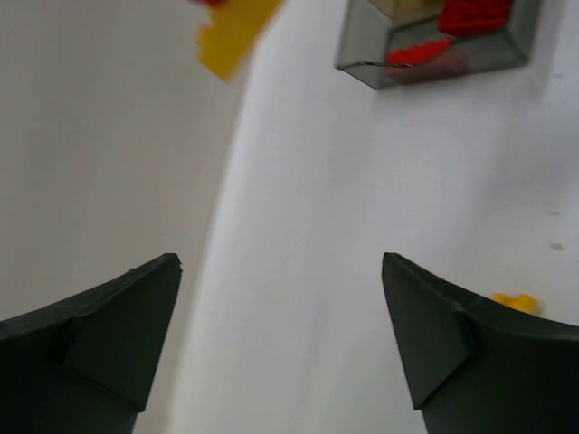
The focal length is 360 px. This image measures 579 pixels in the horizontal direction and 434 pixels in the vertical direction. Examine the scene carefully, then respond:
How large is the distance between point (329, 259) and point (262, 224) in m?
0.14

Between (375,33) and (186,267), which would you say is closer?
(375,33)

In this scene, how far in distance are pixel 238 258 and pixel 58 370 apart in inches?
18.66

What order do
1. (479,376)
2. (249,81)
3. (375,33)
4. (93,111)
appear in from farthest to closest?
(249,81) > (93,111) > (375,33) > (479,376)

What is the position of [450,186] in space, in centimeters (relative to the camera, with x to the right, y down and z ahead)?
(14.1, -3.1, 31.3)

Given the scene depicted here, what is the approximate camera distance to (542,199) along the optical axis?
260 millimetres

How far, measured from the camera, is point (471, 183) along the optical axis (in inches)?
11.82

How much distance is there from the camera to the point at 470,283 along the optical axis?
290mm

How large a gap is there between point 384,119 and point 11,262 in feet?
1.60

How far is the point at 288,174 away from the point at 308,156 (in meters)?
0.04

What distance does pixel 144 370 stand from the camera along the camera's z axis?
0.12 metres

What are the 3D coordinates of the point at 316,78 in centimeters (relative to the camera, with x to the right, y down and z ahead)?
(3.2, -19.2, 47.1)

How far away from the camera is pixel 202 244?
2.008 ft

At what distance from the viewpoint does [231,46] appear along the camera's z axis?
157 millimetres

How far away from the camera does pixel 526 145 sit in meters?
0.27

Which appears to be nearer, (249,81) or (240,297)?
(240,297)

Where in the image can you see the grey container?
[434, 50]

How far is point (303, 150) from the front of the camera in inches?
18.46
